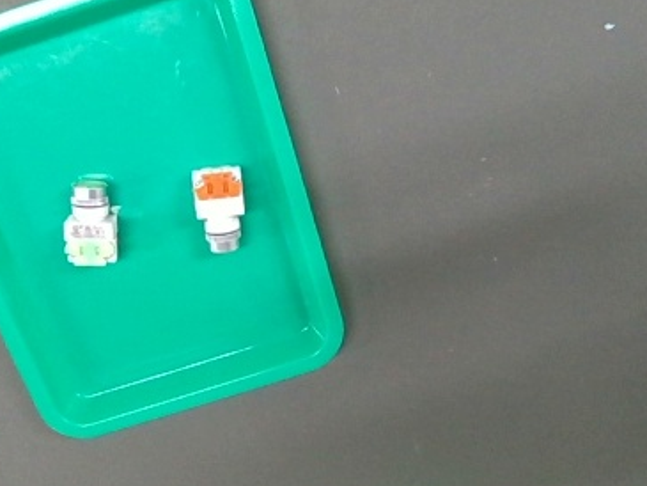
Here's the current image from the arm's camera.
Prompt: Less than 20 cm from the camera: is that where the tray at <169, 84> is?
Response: no

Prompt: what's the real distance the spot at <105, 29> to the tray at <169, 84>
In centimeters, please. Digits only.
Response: 6.0

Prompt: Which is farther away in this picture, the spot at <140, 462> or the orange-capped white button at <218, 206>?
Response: spot at <140, 462>

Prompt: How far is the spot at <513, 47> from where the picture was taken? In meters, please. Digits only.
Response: 0.553

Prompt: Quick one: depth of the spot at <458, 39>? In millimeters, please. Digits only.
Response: 545

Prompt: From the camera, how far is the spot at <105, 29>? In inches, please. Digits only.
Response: 19.8

